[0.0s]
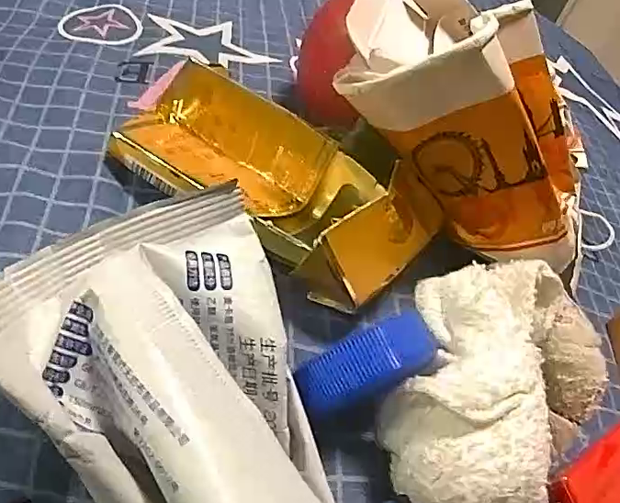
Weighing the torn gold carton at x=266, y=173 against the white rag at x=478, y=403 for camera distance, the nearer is the white rag.
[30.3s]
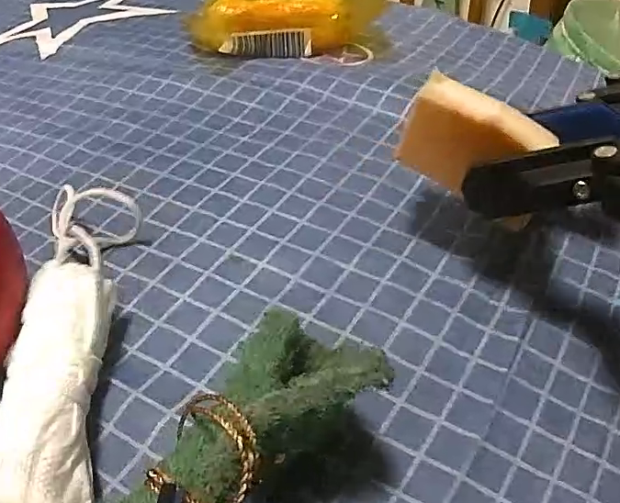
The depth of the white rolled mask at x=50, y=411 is 4.7 inches.
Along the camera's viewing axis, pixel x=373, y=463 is 5.2 inches out.
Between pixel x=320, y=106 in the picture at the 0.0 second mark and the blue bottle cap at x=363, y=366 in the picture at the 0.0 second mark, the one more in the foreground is the blue bottle cap at x=363, y=366 in the picture at the 0.0 second mark.
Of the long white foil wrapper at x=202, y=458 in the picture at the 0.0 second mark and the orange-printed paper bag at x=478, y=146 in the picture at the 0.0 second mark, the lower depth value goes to the long white foil wrapper.
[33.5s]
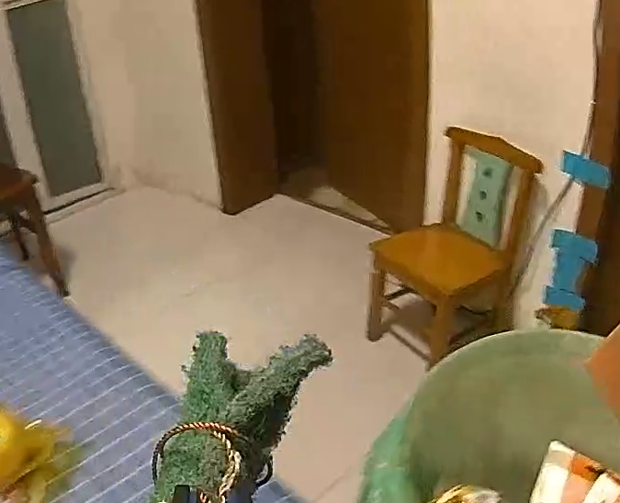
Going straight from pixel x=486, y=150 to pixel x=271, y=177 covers 44.2 inches.
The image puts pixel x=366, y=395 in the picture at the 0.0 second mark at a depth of 4.8 inches.
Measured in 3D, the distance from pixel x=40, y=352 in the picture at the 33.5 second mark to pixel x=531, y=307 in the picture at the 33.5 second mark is 50.7 inches.
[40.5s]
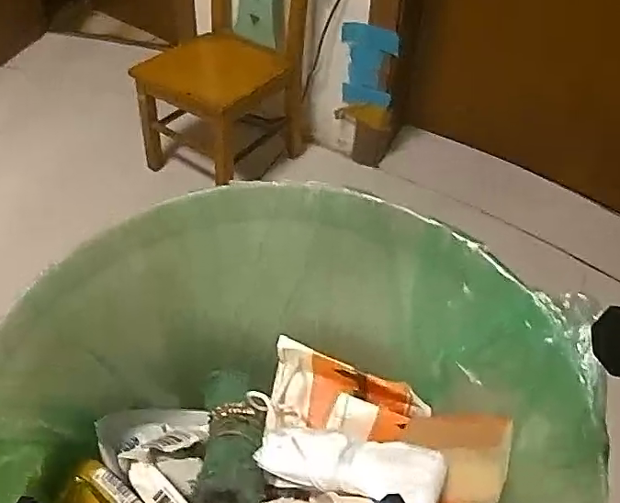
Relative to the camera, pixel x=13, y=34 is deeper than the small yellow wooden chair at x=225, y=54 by 20.6 inches.
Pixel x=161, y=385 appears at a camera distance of 10.4 inches.
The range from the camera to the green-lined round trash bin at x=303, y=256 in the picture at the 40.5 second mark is 9.7 inches.
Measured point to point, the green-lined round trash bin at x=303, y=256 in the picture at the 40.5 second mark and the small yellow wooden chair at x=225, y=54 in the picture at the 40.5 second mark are 40.1 inches apart.
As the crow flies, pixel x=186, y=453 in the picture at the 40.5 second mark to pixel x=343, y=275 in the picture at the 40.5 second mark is 4.3 inches.
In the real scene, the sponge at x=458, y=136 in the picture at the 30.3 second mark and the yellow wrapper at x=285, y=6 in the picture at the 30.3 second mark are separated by 6.4 inches, point to point.
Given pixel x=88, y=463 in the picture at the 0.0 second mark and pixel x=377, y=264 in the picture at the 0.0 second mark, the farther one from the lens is pixel x=377, y=264 in the picture at the 0.0 second mark.
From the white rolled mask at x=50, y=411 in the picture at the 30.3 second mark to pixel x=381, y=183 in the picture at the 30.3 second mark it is 5.6 inches.
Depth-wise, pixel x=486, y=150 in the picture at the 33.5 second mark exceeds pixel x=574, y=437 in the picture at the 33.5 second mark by 36.8 inches.
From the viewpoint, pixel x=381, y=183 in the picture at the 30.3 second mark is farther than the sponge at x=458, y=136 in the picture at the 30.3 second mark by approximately 1.4 inches.
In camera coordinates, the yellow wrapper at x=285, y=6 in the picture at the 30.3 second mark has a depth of 11.5 inches.
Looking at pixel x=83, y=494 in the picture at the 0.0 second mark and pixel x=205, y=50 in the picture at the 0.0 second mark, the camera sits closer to pixel x=83, y=494 in the picture at the 0.0 second mark.
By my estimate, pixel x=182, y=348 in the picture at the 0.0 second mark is 3.8 inches from the camera.
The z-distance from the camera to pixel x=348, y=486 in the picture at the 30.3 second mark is 5.0 inches.
